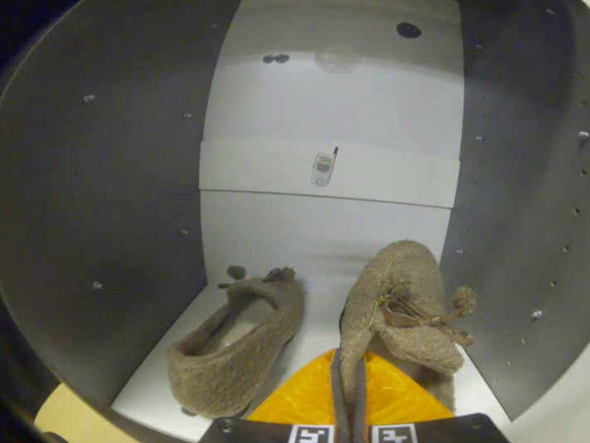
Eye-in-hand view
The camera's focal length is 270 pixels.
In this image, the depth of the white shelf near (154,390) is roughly 18 cm.
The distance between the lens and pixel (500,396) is 14 cm.
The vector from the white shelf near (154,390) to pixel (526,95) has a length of 47 cm.
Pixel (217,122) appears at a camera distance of 34 cm.
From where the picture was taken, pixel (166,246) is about 29 cm away.
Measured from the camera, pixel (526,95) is 16 cm away.
